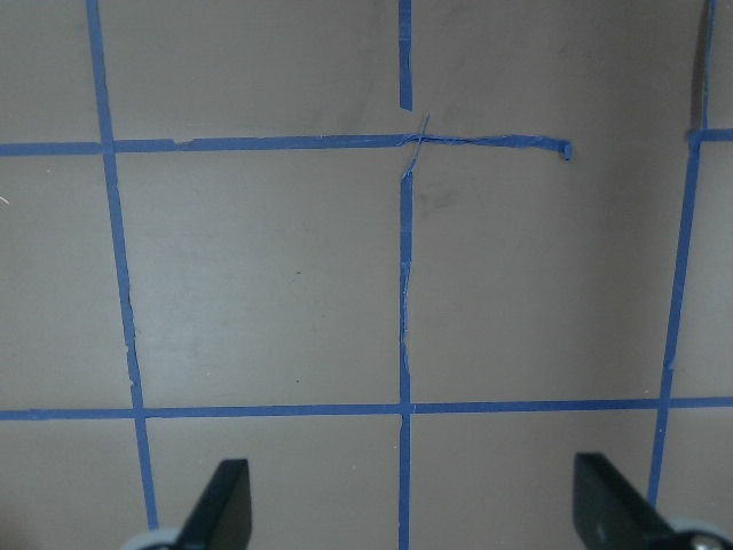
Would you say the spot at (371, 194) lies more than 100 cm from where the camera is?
no

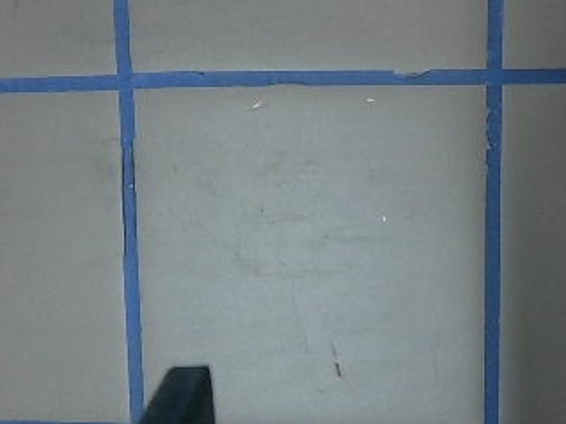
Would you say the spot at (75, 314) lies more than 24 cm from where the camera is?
yes

